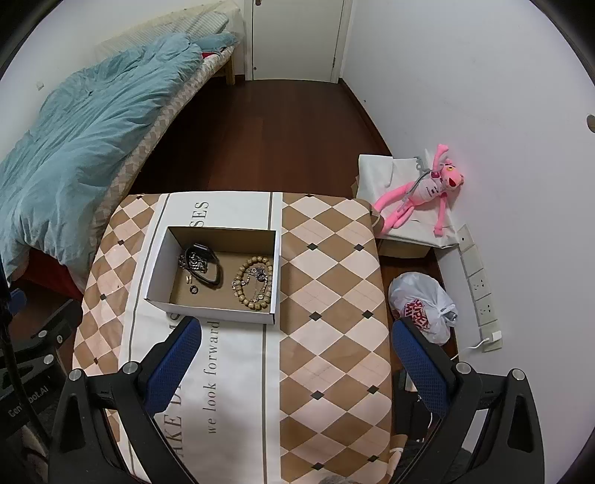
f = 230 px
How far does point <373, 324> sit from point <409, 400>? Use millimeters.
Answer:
563
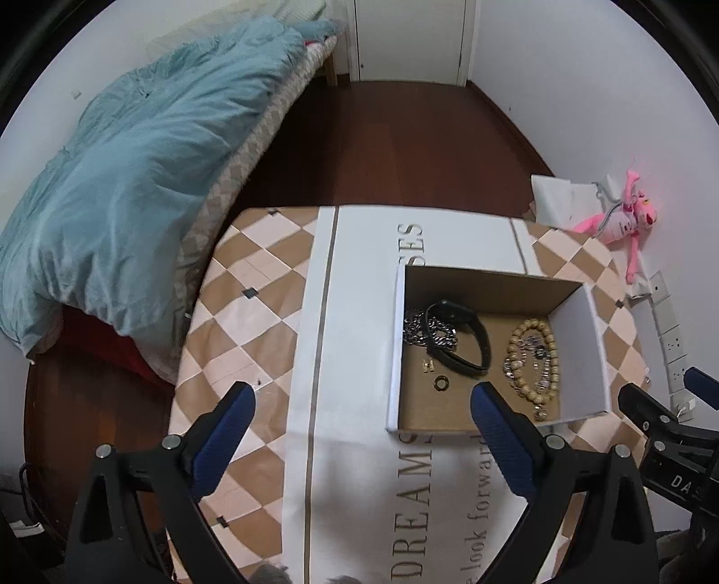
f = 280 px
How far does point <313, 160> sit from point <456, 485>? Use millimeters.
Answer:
1247
